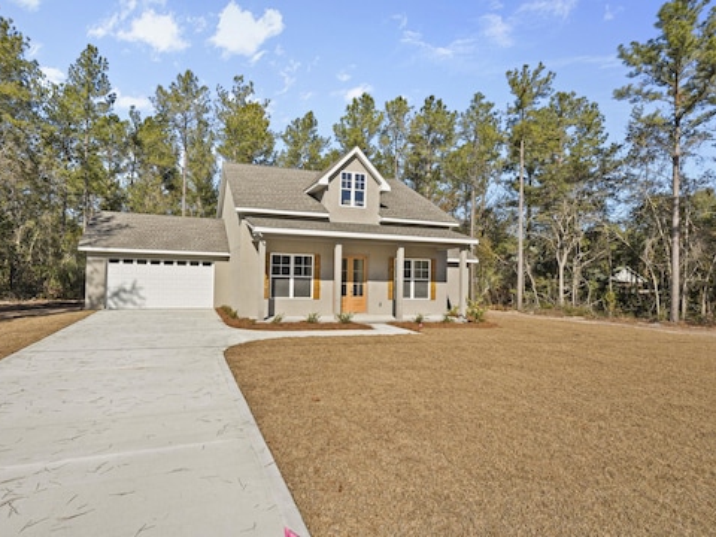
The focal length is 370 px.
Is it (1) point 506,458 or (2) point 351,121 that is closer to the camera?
(1) point 506,458

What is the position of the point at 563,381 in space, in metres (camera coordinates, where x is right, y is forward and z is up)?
(3.28, 6.60, -1.84)

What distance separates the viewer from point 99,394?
4.59 metres

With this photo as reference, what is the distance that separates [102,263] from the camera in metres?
15.1

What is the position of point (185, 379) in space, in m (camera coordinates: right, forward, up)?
(-2.67, 5.44, -1.71)

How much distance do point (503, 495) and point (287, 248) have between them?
10.8m

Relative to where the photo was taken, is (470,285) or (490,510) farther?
(470,285)

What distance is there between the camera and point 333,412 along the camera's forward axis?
14.7 feet

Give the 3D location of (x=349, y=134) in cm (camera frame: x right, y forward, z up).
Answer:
(-85, 2893, 1029)

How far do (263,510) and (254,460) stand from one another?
73 centimetres

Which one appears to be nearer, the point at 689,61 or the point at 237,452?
the point at 237,452

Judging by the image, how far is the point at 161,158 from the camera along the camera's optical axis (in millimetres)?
26264

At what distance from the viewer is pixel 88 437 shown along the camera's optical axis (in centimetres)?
339

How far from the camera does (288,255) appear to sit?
12922 mm

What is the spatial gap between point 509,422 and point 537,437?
40cm

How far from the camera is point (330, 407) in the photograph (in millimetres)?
4620

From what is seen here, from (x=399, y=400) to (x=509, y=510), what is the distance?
2.38m

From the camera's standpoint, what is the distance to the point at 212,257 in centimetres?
1679

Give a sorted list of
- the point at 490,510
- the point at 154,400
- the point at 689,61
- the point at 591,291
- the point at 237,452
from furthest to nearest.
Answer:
the point at 591,291 > the point at 689,61 > the point at 154,400 > the point at 237,452 > the point at 490,510

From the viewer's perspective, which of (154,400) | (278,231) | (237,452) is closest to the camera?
(237,452)

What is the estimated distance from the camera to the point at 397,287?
541 inches

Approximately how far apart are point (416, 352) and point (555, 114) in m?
25.5

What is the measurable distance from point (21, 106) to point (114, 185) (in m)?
6.45
